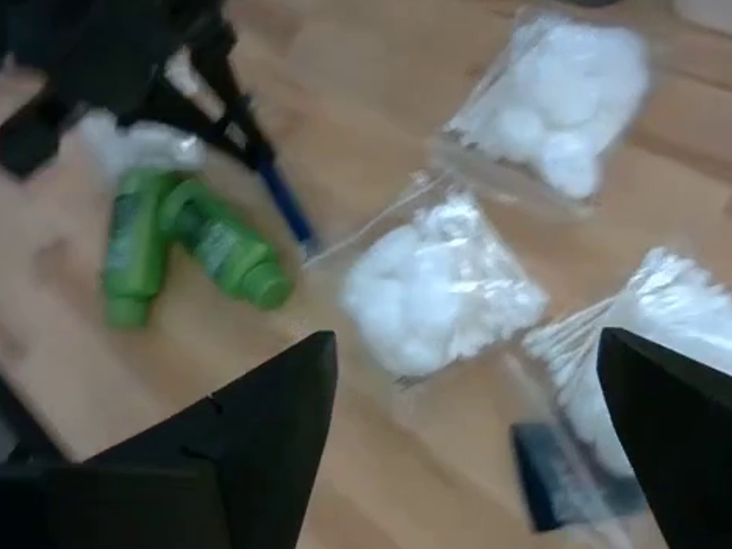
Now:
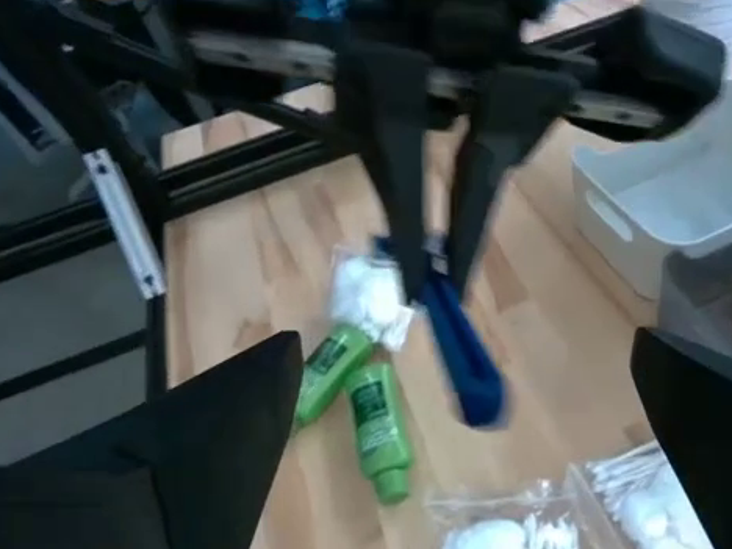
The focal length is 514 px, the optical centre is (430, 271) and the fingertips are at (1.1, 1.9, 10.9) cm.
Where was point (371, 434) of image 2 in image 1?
[210, 252]
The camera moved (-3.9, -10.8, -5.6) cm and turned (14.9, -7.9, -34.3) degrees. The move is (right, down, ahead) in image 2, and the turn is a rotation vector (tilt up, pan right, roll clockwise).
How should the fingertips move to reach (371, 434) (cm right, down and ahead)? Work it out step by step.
Match in image 1: (210, 252)
Lens distortion: small
With the camera's turn undone = (210, 252) rotated by (-14.9, 7.9, 34.3) degrees = (295, 281)
Disparity in y = 281 - 434 = -153 px
Pixels from centre = 281 - 271 = 10 px
Depth = (focal length * move down - pixels from centre * move ahead) / disparity = (514 * (-10.8) - 10 * (-5.6)) / (-153) = (-5551.2 - (-56)) / (-153) = -5495.2 / (-153) = 35.9 cm
Right of the camera = (x - centre x) * depth / focal length = (371 - 430) * 35.9 / 514 = -4.1 cm
Down from the camera = (y - centre y) * depth / focal length = (434 - 271) * 35.9 / 514 = 11.4 cm
Offset = (right, down, depth) - fingertips = (-4.1, 11.4, 35.9) - (1.1, 1.9, 10.9) = (-5.2, 9.5, 25.0) cm
Would closing now pinch that exact spot? no
